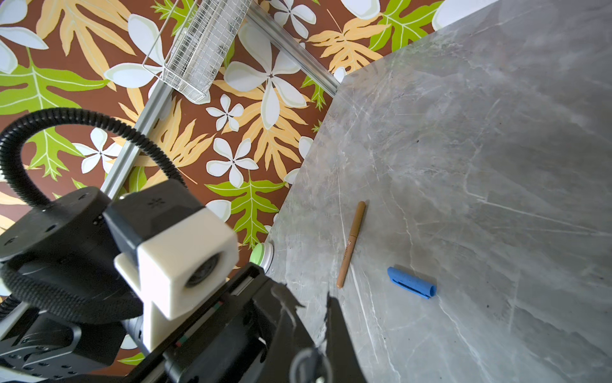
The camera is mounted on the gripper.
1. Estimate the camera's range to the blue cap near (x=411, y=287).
25.3 cm
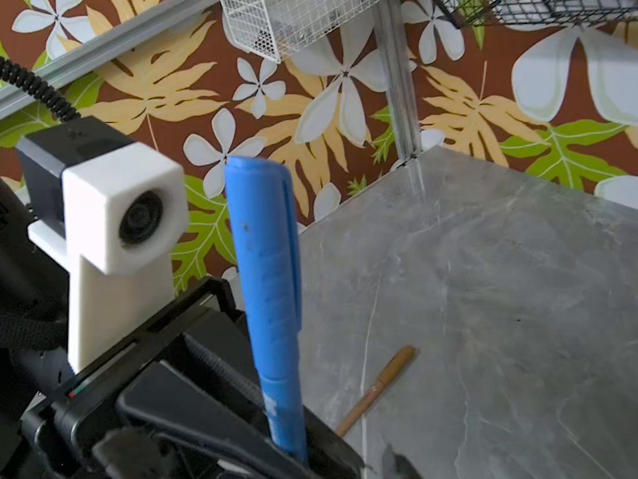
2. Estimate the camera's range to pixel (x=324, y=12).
52.5 cm
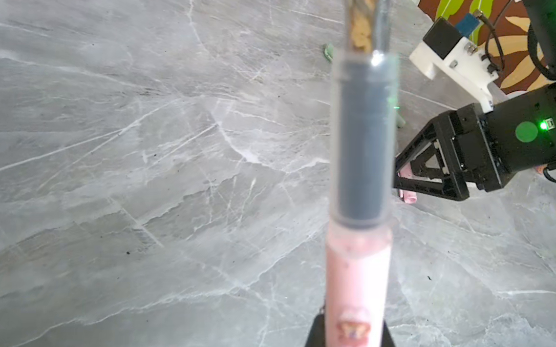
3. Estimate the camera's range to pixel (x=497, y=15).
50.4 cm
